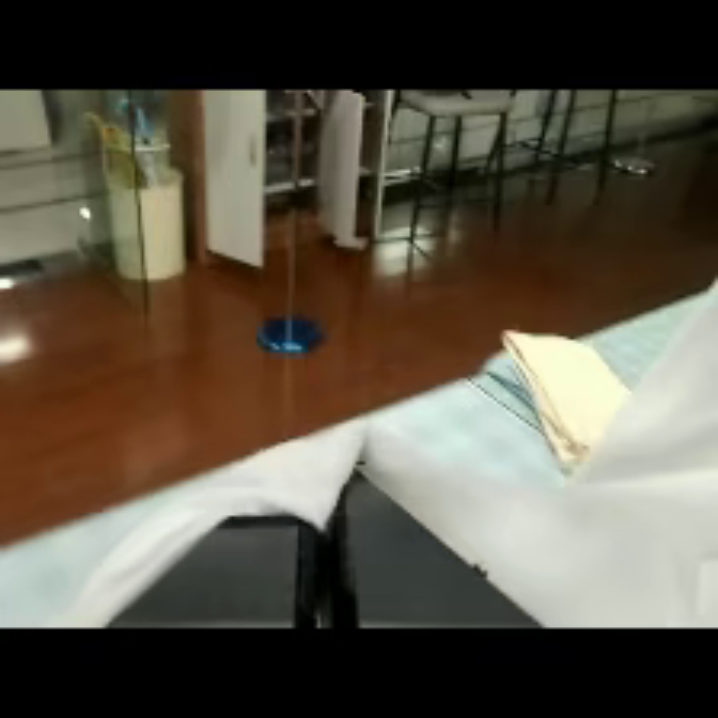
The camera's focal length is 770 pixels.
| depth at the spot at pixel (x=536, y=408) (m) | 1.208 |
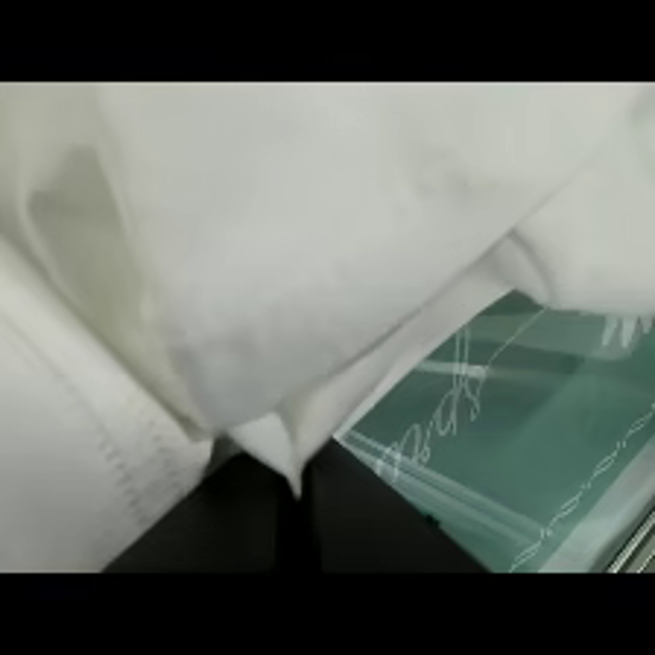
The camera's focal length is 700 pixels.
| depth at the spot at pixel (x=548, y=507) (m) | 0.329 |
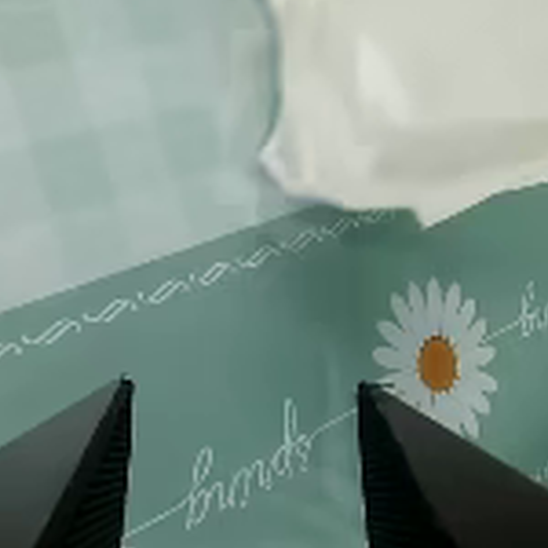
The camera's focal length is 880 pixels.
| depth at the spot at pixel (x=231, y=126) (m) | 0.532 |
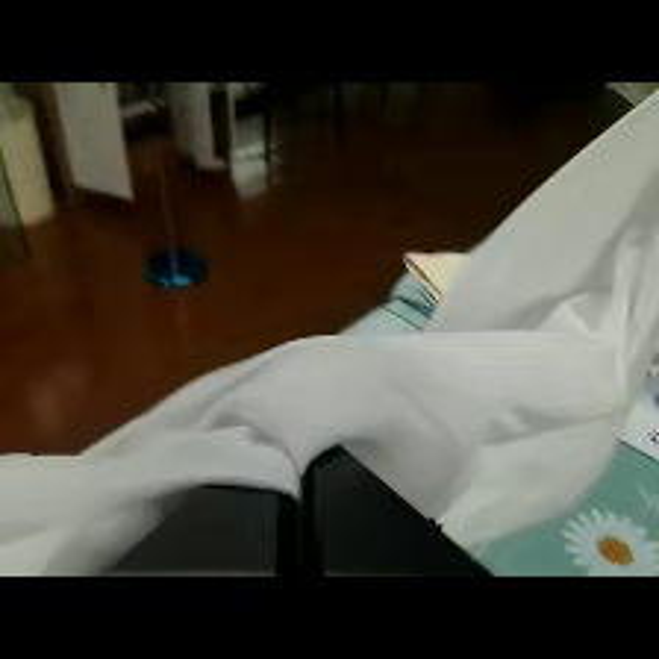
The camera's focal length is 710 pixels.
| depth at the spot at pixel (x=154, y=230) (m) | 2.013 |
